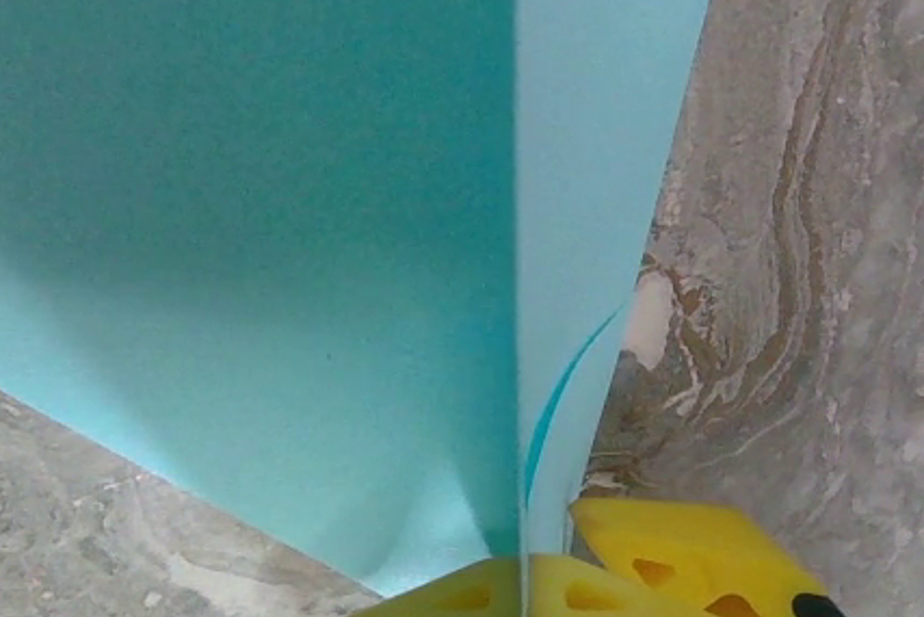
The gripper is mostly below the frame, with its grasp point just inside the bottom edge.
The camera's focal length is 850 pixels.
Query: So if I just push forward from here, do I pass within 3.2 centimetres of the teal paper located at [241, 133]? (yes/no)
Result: no
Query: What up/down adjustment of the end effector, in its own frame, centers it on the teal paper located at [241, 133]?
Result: Move 4.6 centimetres up.
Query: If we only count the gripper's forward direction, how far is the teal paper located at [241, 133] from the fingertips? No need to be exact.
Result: 1 inch forward.
